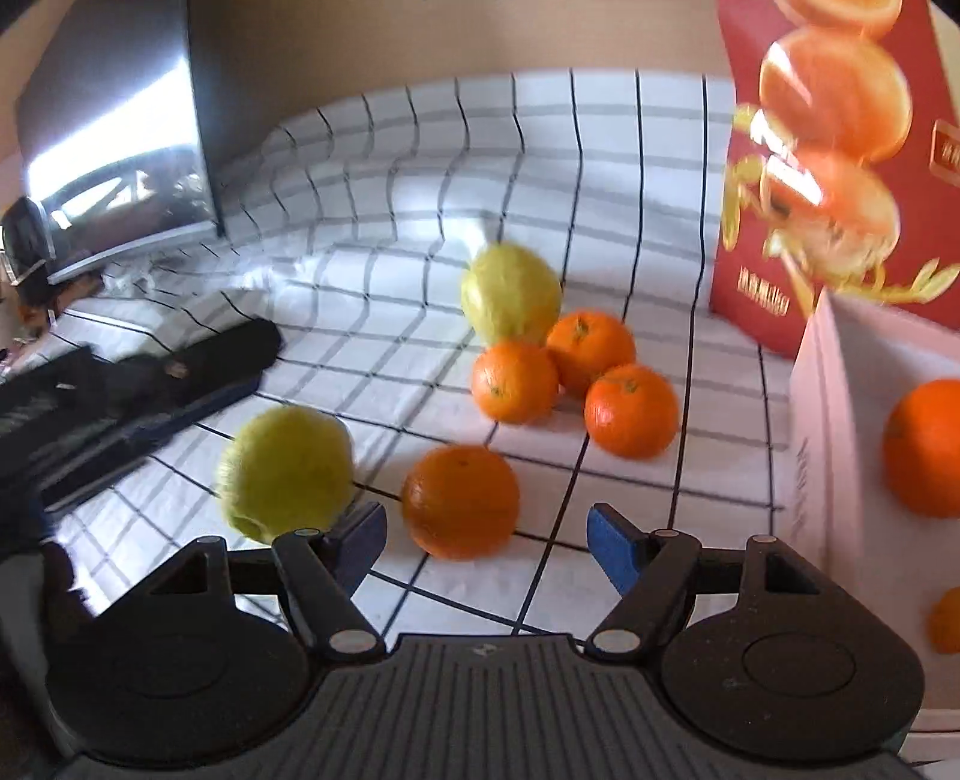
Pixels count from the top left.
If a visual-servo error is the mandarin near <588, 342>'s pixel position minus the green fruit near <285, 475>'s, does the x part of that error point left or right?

right

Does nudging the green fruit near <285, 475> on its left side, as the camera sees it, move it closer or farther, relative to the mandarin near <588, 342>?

closer

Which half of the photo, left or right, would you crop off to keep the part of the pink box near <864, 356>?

left

